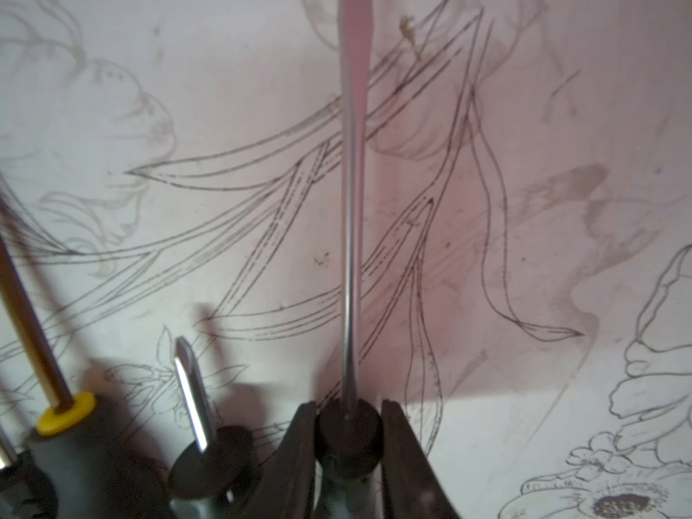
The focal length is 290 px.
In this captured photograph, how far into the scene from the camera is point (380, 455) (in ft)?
0.273

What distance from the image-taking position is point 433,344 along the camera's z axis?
0.095 metres

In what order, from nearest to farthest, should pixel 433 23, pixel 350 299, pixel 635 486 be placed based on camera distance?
1. pixel 433 23
2. pixel 350 299
3. pixel 635 486

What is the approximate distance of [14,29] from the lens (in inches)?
2.60

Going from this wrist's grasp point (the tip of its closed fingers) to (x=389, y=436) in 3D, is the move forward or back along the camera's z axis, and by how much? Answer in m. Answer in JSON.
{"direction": "back", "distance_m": 0.018}

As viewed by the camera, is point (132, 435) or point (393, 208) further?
point (132, 435)

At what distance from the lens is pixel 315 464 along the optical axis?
8.3cm

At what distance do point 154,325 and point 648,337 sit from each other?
0.159 m

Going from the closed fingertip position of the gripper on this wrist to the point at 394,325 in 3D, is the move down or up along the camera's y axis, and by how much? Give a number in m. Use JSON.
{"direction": "up", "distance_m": 0.030}

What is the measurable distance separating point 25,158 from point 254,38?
6.6 cm

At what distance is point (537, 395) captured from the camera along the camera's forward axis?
103 millimetres

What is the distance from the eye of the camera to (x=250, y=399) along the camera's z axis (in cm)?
10.2

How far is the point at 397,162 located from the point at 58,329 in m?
0.113

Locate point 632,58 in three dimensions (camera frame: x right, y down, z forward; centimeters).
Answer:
(6.9, -4.5, 6.9)

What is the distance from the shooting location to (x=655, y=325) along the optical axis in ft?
0.307

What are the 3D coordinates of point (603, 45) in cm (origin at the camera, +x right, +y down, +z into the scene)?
(6.1, -4.7, 6.8)

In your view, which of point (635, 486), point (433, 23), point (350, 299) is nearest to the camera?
point (433, 23)

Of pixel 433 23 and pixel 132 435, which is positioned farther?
pixel 132 435

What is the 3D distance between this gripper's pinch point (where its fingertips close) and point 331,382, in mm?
12

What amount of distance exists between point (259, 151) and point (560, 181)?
0.265 feet

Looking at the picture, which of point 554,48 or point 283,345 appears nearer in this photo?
point 554,48

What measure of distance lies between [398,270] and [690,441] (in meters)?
0.133

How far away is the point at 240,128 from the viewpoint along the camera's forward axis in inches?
2.89

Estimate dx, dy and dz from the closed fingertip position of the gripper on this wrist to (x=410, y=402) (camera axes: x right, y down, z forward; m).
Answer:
(0.021, -0.002, 0.007)

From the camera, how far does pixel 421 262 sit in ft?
0.281

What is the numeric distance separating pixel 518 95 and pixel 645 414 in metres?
0.117

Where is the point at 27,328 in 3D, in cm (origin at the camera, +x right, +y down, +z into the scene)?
(-8.9, 1.8, 8.2)
